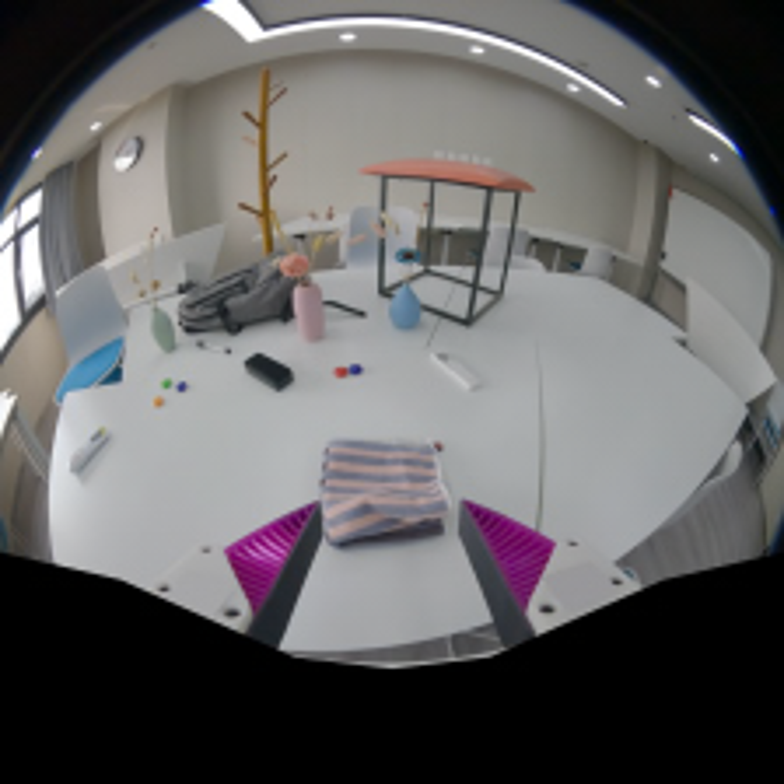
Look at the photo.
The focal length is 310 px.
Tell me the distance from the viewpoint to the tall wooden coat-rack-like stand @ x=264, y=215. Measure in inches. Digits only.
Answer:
44.2
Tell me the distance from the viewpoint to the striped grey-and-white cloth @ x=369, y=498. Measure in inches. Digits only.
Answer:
15.6
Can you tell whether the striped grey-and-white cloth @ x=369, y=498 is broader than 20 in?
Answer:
no
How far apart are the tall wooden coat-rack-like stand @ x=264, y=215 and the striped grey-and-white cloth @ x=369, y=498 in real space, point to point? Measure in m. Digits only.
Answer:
1.303
